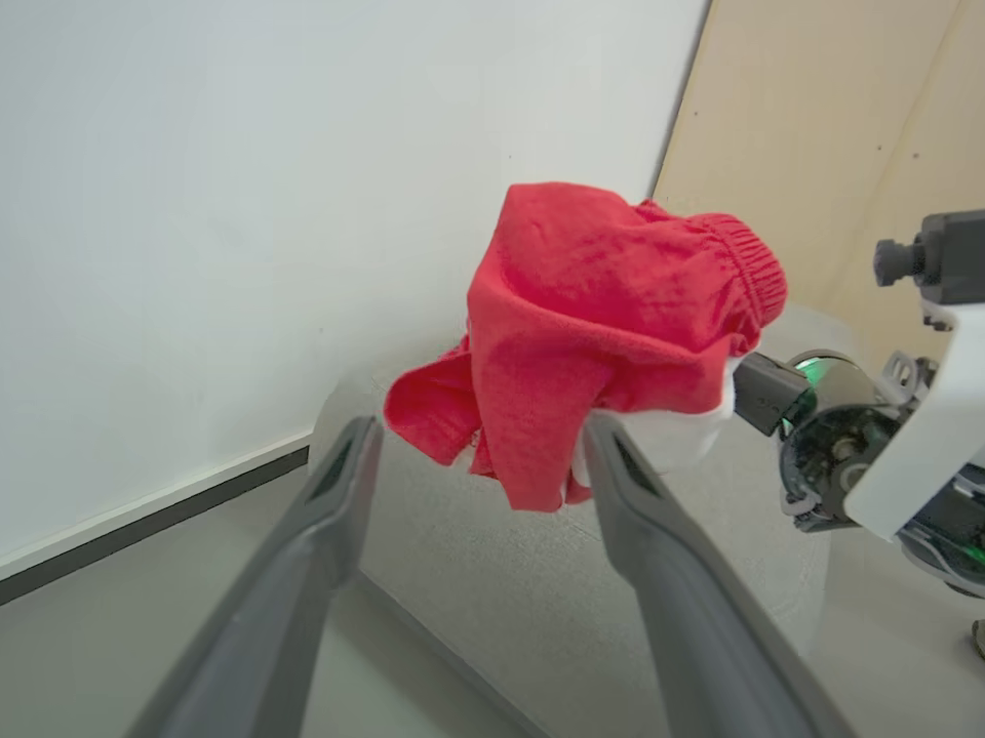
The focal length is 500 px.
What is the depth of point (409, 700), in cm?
59.8
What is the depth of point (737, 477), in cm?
49.6
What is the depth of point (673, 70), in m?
1.408
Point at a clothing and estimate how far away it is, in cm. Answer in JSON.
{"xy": [627, 293], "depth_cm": 17.1}
